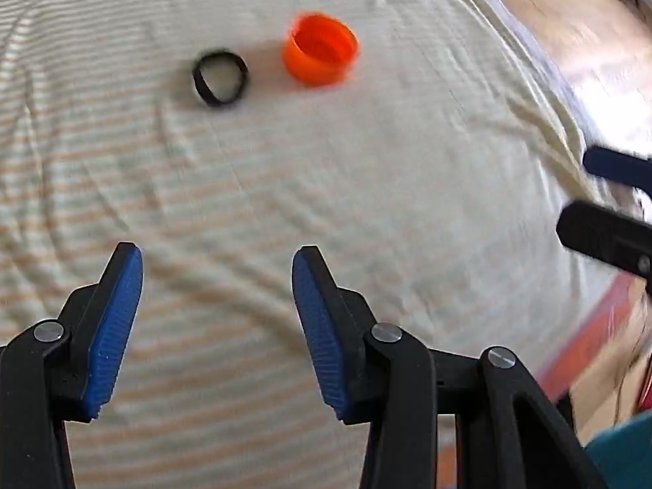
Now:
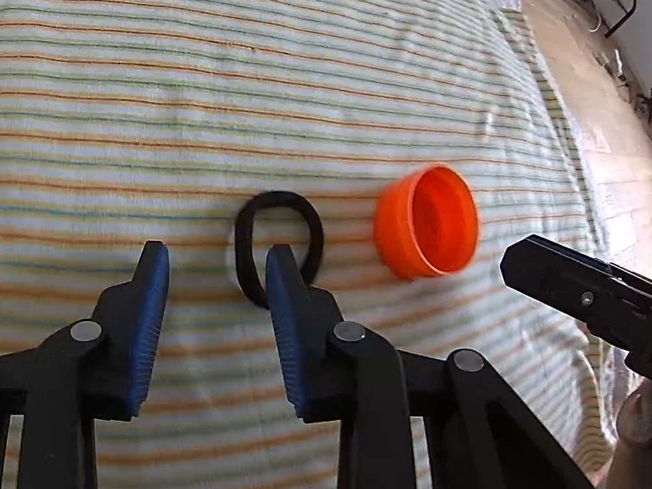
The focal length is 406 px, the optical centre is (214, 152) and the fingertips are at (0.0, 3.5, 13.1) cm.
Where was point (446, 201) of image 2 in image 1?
[329, 36]
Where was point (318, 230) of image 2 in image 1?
[243, 67]
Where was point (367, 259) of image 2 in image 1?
[281, 78]
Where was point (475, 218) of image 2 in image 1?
[353, 39]
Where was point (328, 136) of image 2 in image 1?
[245, 24]
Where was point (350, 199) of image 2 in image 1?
[264, 51]
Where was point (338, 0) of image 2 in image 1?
out of view
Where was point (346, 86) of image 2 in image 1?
[253, 0]
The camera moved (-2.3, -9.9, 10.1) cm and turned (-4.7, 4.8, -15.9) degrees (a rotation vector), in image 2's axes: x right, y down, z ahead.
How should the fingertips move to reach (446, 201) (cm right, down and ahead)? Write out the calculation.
Match in image 1: (329, 36)
Lens distortion: too large to triangulate
Depth ~ 15.6 cm
Right of the camera ~ 10.2 cm
Down from the camera ~ 2.2 cm
Offset = (right, down, depth) - fingertips = (10.2, 2.2, 15.6) - (0.0, 3.5, 13.1) = (10.2, -1.3, 2.5) cm
Would the fingertips close on that exact spot? no
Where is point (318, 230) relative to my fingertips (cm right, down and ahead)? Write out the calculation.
Match in image 1: (243, 67)
Lens distortion: small
Corrected for the turn = (243, 67) rotated by (4.7, -4.8, 15.9) degrees = (237, 39)
Parallax in y = 39 - 230 = -191 px
Pixels from centre = 39 - 152 = -113 px
Depth = (focal length * move down - pixels from centre * move ahead) / parallax = (406 * (-9.9) - (-113) * 10.1) / (-191) = (-4019.4 - (-1141.3)) / (-191) = -2878.1 / (-191) = 15.1 cm
Right of the camera ~ 4.0 cm
Down from the camera ~ 3.0 cm
Offset = (right, down, depth) - fingertips = (4.0, 3.0, 15.1) - (0.0, 3.5, 13.1) = (4.0, -0.5, 2.0) cm
Would the fingertips close on that exact spot? no
